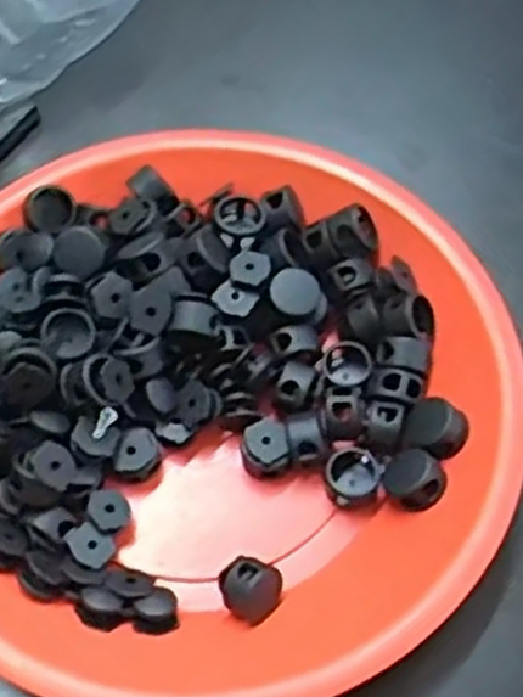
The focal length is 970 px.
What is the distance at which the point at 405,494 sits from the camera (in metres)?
0.29

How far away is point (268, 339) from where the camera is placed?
316 millimetres

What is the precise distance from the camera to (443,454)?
0.29 m

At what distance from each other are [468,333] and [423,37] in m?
0.16

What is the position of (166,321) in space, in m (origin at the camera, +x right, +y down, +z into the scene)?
(-0.030, -0.008, 0.299)

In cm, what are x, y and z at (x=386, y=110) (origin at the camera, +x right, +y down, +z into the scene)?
(4.9, -9.4, 39.8)

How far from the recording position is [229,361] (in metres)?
0.31

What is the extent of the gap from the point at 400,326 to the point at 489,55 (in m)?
0.15

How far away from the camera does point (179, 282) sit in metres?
0.31

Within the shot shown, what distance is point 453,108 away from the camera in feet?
1.30

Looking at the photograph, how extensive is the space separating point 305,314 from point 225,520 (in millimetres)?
71

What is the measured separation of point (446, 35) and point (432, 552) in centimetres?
22.6

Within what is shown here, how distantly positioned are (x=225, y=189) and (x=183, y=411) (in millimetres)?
85

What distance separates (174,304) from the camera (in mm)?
301

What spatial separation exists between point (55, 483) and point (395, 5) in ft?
0.83

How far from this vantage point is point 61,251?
12.03 inches

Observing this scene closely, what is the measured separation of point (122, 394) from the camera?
28.8 centimetres

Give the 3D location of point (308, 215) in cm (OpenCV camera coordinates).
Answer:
(1.6, -4.5, 33.9)
